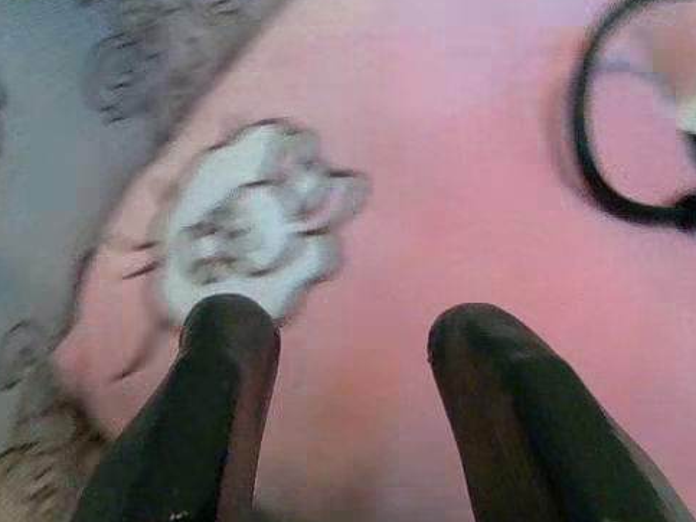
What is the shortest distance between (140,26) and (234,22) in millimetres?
54

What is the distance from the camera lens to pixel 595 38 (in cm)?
21.7

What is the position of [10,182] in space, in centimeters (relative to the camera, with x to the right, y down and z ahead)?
(-9.3, -2.2, 15.7)

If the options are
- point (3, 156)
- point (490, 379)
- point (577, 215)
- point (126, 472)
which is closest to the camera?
point (126, 472)

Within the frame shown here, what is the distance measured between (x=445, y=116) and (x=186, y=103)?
3.65 inches

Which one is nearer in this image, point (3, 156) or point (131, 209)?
point (3, 156)

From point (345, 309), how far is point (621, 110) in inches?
4.86

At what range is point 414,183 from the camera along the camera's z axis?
198 mm

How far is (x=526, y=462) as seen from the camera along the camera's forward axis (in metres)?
0.067

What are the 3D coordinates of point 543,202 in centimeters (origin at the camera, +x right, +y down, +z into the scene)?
(6.3, -1.9, 19.5)

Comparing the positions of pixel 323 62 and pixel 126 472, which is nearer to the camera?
pixel 126 472

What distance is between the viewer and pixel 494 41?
0.744ft

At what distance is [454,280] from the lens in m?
0.184

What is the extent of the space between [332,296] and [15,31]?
115 mm

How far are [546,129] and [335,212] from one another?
8.0 centimetres

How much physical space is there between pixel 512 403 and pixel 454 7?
20.2 cm

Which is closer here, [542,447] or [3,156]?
[542,447]

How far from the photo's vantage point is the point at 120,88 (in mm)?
187

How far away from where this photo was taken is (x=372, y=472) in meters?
0.170

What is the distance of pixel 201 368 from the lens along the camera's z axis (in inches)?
2.83

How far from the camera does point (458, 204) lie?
0.195 metres

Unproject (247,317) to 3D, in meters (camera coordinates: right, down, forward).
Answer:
(-0.016, 0.009, 0.092)

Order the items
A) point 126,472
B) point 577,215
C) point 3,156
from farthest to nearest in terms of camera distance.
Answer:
point 577,215
point 3,156
point 126,472
